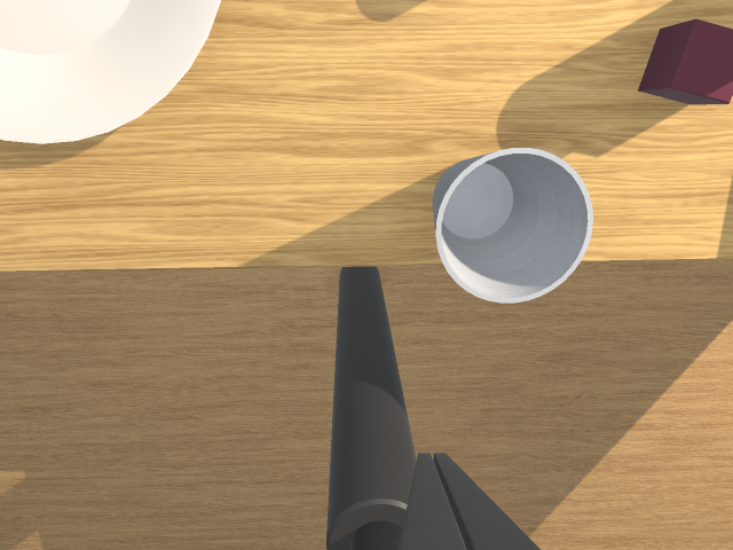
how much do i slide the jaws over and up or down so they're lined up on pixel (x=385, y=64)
Left by 0.1 cm and up by 12.8 cm.
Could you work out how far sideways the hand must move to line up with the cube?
Right by 18.5 cm.
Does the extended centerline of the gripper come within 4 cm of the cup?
Nope.
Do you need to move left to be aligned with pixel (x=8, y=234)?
Yep.
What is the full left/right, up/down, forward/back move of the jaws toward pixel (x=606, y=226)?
Right by 16.5 cm, up by 1.7 cm and forward by 25.5 cm.
